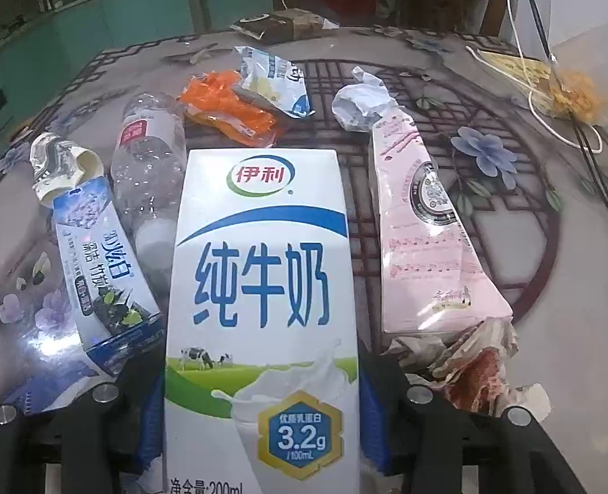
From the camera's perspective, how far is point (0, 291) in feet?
0.69

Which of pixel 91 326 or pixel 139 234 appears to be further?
pixel 139 234

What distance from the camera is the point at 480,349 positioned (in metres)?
0.14

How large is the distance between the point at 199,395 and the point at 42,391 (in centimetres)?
17.0

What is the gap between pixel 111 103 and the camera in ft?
1.33

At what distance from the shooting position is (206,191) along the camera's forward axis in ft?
0.35

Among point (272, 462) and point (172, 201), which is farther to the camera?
point (172, 201)

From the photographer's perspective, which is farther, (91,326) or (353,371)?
(91,326)

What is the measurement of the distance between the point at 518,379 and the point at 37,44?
112.20 inches

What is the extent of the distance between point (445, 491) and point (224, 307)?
70mm

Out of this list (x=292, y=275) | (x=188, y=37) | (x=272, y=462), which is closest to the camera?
(x=272, y=462)

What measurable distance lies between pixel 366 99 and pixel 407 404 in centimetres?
26.4

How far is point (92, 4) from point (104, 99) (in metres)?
2.40

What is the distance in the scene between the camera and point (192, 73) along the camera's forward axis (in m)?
0.44

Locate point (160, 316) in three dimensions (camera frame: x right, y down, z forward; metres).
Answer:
(-0.072, 0.036, 0.165)

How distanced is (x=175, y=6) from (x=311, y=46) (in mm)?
2168

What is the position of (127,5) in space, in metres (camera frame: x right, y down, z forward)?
(-1.199, -1.736, 1.850)

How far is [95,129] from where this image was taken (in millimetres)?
363

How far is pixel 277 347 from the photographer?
89 mm

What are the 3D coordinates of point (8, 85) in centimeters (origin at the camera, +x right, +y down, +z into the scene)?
(-178.0, -100.3, 143.0)

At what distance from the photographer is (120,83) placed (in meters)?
0.45

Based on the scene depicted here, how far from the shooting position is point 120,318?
0.529 feet

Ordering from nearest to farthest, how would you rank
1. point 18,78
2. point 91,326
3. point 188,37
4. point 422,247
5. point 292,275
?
point 292,275 → point 91,326 → point 422,247 → point 188,37 → point 18,78
